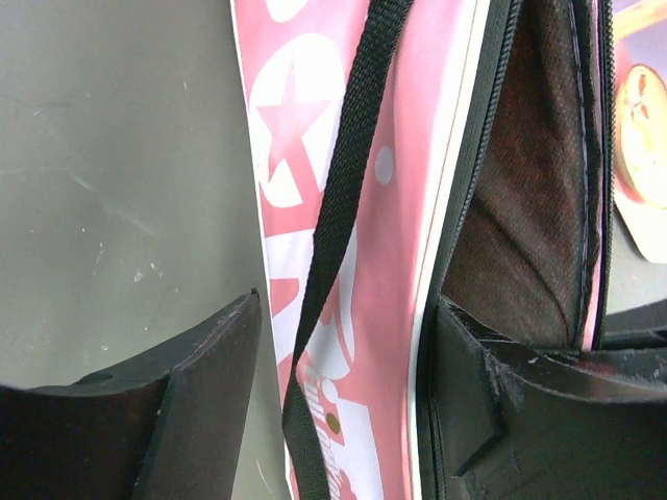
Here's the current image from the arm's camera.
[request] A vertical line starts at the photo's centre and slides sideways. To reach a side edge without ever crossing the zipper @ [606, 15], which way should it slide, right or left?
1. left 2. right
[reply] 1
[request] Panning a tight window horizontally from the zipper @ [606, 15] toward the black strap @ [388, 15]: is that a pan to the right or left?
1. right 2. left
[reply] 2
